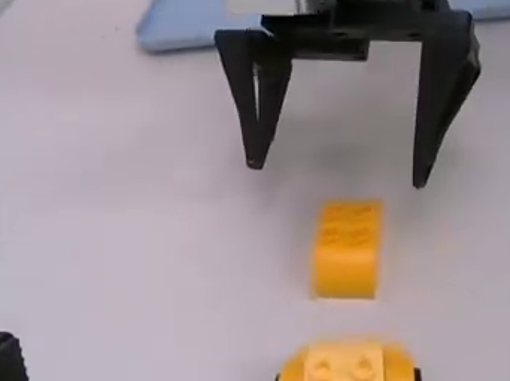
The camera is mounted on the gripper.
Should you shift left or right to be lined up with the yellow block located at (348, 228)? Right.
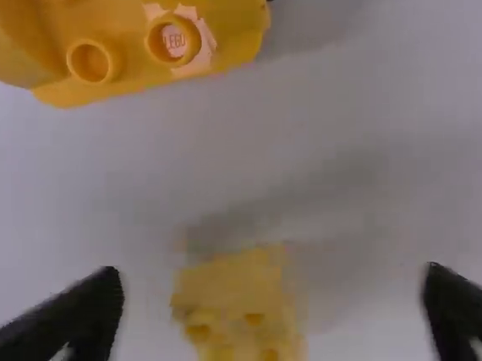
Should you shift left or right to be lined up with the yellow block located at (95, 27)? Left.
